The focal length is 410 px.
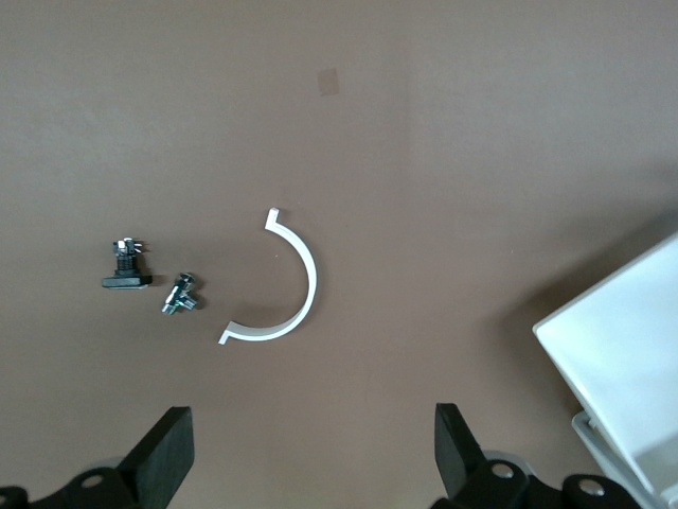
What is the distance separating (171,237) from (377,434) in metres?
0.401

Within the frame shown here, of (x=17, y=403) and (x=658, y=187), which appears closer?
(x=658, y=187)

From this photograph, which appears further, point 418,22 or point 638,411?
point 638,411

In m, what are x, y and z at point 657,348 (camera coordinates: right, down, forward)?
(0.418, 0.118, 0.540)

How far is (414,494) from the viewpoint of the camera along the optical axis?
62.0 centimetres

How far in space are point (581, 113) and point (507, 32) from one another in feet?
0.433

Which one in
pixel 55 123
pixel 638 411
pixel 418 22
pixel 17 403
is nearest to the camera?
pixel 418 22

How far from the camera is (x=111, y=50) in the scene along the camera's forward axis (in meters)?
0.484

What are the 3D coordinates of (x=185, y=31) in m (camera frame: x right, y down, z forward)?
(-0.184, -0.268, 0.479)

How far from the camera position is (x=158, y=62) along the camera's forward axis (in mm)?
487

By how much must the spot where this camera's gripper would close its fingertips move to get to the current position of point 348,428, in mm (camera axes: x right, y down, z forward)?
(19, 185, 432)

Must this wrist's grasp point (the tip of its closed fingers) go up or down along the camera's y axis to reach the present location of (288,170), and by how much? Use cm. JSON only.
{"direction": "up", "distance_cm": 17.3}

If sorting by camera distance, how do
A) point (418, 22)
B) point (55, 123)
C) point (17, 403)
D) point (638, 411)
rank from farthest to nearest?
point (17, 403)
point (638, 411)
point (55, 123)
point (418, 22)

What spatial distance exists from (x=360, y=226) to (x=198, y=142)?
0.227 m

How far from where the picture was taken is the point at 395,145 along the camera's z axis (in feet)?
1.658

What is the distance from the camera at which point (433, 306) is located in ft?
1.811

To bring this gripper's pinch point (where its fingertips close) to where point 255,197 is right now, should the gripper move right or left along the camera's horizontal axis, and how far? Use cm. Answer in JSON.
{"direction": "left", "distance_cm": 10.0}

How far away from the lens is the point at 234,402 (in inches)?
23.18

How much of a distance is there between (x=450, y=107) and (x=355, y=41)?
0.449 feet

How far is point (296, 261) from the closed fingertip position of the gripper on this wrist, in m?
0.384

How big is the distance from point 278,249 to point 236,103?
0.187 m

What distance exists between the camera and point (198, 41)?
0.481m

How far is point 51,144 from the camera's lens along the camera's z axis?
511 mm

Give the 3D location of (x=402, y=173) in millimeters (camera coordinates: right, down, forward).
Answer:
(75, -107, 513)

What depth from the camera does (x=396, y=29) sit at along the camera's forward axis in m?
0.475

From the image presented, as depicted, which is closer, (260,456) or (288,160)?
(288,160)

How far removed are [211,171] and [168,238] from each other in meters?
0.106
